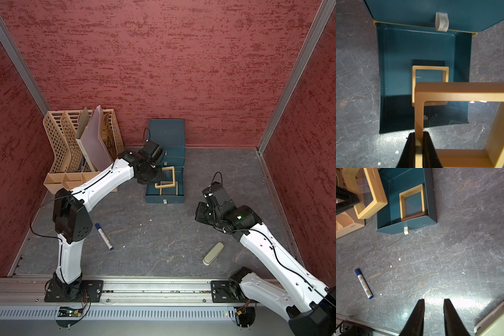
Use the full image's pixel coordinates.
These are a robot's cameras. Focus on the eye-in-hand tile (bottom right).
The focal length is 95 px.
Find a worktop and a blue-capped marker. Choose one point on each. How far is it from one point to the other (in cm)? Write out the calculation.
Worktop: pixel (489, 241), depth: about 23.1 cm
Blue-capped marker: pixel (363, 283), depth: about 39.6 cm
Difference in the image plane: about 45.3 cm
Depth difference = 39.6 - 23.1 = 16.5 cm
Distance = sqrt(difference in the image plane^2 + depth difference^2) = sqrt(45.3^2 + 16.5^2) = 48.2 cm
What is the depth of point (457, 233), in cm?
26.2
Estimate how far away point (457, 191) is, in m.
0.266
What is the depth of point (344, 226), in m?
0.419
